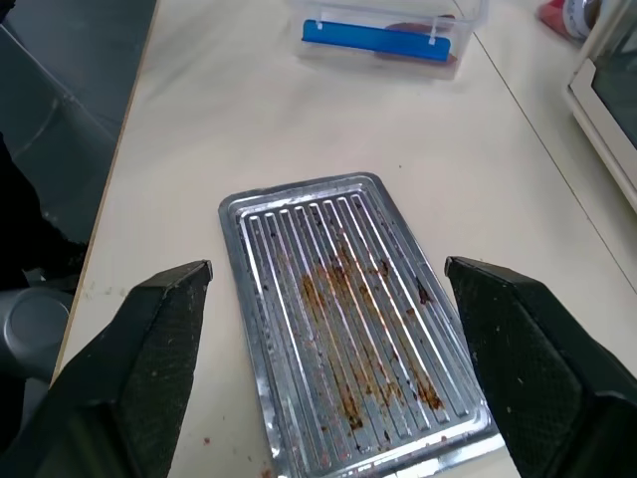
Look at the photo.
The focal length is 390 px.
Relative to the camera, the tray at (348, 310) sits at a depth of 27.0 cm.
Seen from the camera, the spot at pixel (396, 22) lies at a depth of 38.9 cm.
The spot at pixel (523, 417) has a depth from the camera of 6.8 cm.
